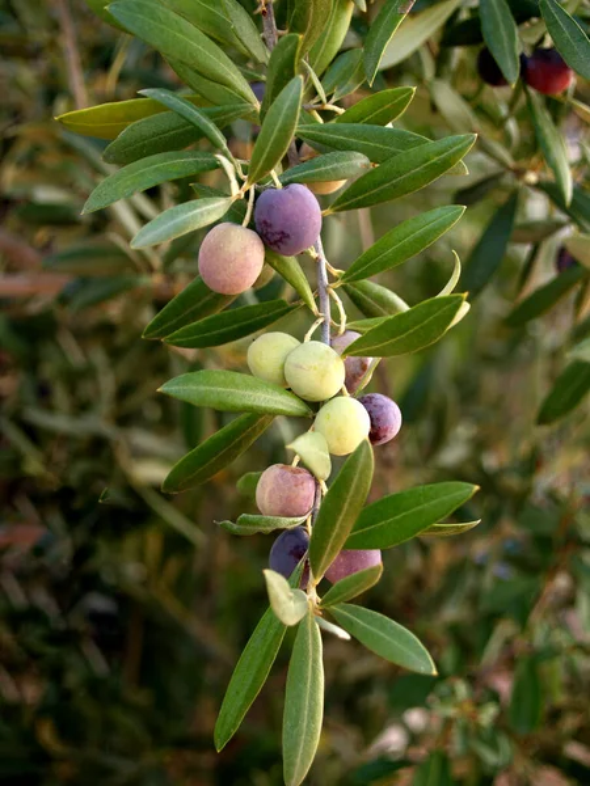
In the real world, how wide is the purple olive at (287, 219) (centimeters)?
Roughly 1.7 cm.

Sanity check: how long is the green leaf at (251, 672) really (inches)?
Roughly 2.1 in.

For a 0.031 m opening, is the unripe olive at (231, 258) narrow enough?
Yes.

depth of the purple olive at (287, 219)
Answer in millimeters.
Roughly 361 mm.

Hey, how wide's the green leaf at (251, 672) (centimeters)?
Roughly 0.8 cm.

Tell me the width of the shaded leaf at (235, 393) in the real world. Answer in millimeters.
Roughly 10 mm.

